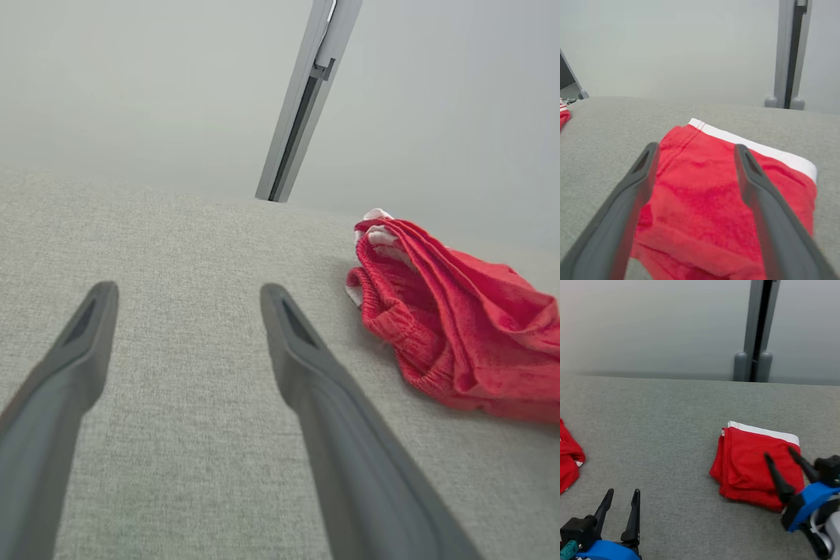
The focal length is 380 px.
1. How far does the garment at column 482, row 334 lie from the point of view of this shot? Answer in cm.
Estimated at 23.6 cm.
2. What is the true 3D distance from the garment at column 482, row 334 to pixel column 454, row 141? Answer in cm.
About 65.9 cm.
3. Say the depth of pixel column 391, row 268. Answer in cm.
That's 28.0 cm.
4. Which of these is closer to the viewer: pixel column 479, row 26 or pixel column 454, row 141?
Pixel column 479, row 26 is in front.
